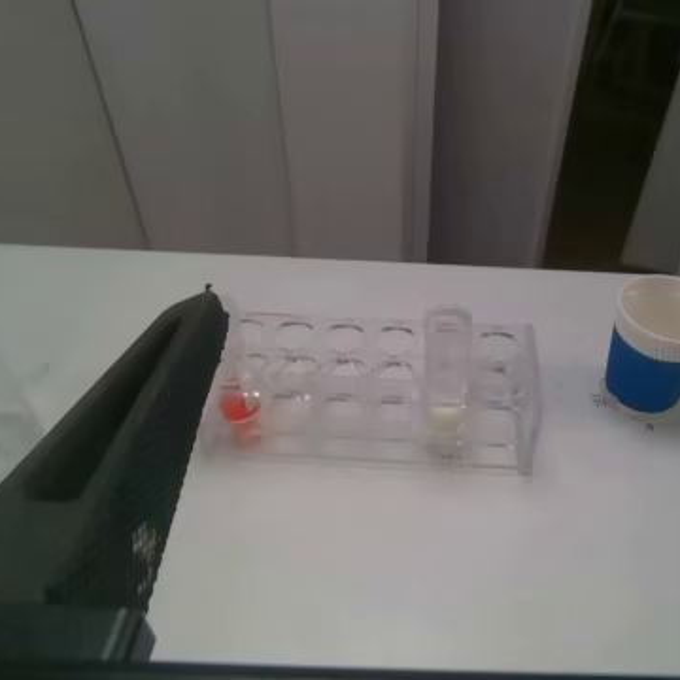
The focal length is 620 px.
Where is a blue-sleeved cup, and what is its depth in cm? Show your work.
Pixel: (662, 301)
Edges: (628, 408), (679, 278)
Size in the image = √((679 - 628)² + (408 - 278)²) = 140 px
Actual size ≈ 10.5 cm
Distance = focal length · actual size / size in the image = 620 · 10.5 / 140 = 46.5 cm
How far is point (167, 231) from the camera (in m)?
1.572
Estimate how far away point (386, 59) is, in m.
0.991
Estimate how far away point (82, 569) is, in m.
0.071
